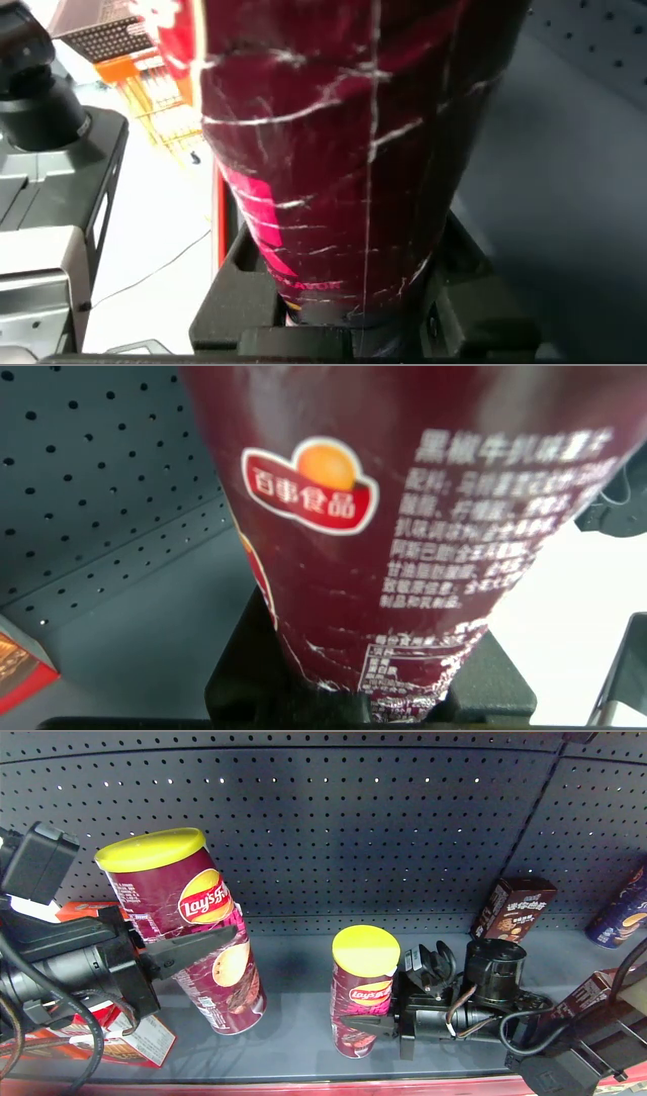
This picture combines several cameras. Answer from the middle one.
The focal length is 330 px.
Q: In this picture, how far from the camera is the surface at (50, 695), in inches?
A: Depth: 10.1 inches.
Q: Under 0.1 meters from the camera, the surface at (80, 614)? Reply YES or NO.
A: NO.
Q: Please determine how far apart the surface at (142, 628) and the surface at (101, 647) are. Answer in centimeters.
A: Estimated: 3.6 centimeters.
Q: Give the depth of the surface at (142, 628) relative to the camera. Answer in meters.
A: Close to 0.309 meters.
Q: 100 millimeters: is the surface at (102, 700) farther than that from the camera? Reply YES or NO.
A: YES.
